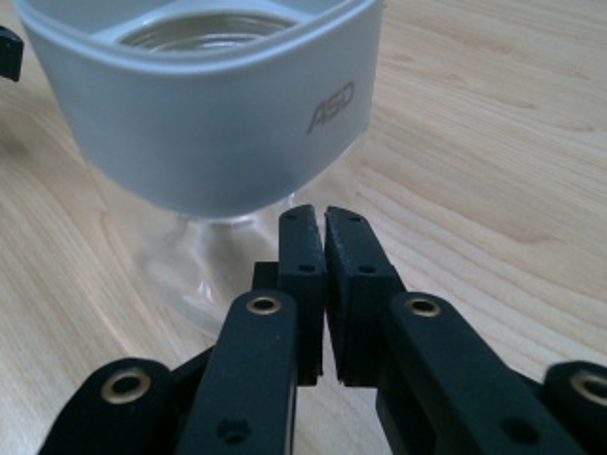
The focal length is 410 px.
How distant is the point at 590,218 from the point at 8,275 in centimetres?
25.2

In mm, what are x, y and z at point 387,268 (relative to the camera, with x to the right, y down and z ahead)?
(16, 8, 79)

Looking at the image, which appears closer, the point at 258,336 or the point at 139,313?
the point at 258,336

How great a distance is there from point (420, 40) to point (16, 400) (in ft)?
1.040

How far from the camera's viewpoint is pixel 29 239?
17.5 cm

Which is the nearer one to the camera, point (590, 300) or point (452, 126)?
point (590, 300)

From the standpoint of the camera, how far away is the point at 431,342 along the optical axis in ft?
0.205

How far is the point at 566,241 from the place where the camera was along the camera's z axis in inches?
7.13

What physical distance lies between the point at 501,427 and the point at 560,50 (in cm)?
33.2

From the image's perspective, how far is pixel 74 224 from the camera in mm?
181

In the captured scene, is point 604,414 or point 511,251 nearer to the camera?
point 604,414

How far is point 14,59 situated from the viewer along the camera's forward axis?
8.12 inches

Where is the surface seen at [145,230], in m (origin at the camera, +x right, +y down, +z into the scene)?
(-0.070, 0.001, 0.179)

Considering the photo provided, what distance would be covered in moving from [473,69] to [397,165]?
120mm

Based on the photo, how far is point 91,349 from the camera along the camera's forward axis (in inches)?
5.61

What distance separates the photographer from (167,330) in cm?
14.8

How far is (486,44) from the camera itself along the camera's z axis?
0.995ft
